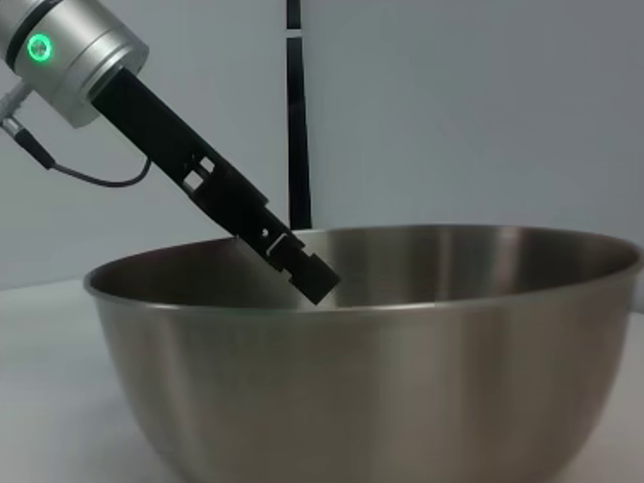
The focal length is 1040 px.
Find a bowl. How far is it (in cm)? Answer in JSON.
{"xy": [382, 370], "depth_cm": 35.8}
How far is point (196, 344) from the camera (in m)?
0.382
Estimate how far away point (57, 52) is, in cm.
51.7
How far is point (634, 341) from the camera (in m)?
0.676
